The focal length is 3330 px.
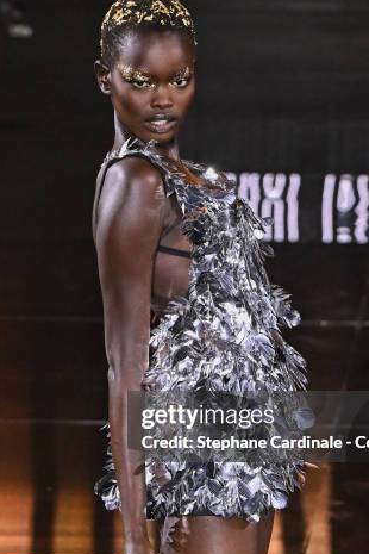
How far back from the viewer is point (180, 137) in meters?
23.4

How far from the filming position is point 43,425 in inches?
545

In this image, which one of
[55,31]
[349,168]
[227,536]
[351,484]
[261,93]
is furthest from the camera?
[55,31]

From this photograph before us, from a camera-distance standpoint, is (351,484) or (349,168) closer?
(351,484)

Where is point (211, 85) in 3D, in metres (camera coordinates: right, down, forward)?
(0.22, -1.59, 27.66)

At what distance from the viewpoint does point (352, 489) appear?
40.6 feet

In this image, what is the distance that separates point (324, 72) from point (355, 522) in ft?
59.1

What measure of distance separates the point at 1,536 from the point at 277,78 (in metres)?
17.8

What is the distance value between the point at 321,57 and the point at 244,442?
79.9 feet

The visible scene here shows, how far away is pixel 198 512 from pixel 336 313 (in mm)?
10462

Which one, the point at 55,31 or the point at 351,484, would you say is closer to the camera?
the point at 351,484

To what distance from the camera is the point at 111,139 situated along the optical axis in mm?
23165

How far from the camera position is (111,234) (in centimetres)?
625

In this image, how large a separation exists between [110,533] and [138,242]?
208 inches

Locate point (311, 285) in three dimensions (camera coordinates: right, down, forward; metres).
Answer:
(0.67, 0.04, 17.61)

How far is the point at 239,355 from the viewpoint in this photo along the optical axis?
6.51 metres

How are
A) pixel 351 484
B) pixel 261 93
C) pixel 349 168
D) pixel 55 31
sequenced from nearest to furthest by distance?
pixel 351 484 < pixel 349 168 < pixel 261 93 < pixel 55 31

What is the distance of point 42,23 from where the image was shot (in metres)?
34.9

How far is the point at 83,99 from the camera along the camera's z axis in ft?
86.6

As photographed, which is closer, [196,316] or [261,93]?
[196,316]

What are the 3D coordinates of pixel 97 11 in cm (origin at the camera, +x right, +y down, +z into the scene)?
(-94, -284, 3565)

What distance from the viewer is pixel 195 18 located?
34.1 metres

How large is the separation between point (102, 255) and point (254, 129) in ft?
59.8
